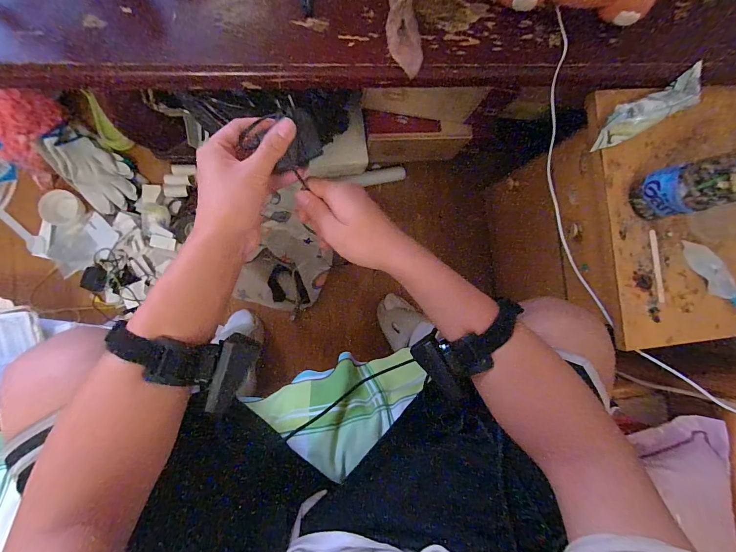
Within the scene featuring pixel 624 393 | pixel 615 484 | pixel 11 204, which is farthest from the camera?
pixel 11 204

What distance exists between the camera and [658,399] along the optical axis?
52.8 centimetres

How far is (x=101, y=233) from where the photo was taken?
0.850 m

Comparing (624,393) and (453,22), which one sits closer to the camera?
(453,22)

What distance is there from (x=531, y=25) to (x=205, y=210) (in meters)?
0.505

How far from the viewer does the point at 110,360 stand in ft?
0.913

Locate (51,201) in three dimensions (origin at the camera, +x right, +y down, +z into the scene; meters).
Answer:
(-0.785, -0.184, 0.834)

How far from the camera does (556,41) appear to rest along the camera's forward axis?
469 mm

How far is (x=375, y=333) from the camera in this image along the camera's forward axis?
2.960 feet

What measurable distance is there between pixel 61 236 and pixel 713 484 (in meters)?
1.407

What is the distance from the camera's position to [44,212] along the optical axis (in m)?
0.837

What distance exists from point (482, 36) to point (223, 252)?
1.468 feet

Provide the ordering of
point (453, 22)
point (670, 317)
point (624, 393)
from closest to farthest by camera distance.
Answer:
point (453, 22), point (670, 317), point (624, 393)

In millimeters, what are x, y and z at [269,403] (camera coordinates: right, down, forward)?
(-169, 218, 574)

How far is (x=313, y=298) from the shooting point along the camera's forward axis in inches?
35.21

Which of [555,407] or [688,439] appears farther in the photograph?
[688,439]

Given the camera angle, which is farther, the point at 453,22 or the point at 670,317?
the point at 670,317

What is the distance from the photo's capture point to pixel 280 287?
34.52 inches

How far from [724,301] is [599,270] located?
18.0 centimetres

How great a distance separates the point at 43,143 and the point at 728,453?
142.3cm

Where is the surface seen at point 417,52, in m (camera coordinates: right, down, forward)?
(0.065, -0.296, 0.444)

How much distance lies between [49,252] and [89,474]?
0.880 meters

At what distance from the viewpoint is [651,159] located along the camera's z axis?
517mm
